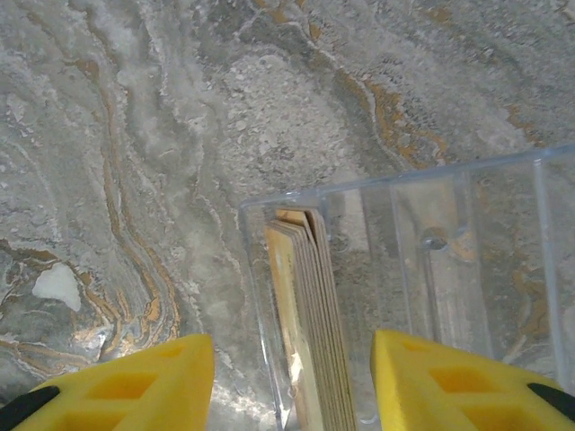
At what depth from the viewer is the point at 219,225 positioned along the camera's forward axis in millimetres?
143

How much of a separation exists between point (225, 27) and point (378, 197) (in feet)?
0.297

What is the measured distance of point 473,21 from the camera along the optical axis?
135mm

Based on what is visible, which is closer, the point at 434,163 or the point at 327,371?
the point at 327,371

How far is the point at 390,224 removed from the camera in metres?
0.141

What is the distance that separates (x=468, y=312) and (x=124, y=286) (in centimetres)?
14.3

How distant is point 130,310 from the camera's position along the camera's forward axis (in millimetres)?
147

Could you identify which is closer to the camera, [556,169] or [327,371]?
[327,371]

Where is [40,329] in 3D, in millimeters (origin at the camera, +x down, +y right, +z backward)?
(49, -106, -149)

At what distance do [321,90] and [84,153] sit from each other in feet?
0.328

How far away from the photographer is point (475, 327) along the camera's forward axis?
14.3 centimetres

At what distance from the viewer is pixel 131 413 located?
0.186 feet

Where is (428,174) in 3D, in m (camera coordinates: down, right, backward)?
(-0.016, 0.056, -0.140)

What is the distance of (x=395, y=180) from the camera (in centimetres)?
14.0

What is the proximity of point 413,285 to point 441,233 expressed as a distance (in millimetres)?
24

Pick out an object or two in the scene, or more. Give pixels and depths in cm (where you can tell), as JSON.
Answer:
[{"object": "clear box", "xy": [467, 242]}, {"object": "credit cards", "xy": [310, 305], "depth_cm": 9.0}]

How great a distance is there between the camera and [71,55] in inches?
5.52
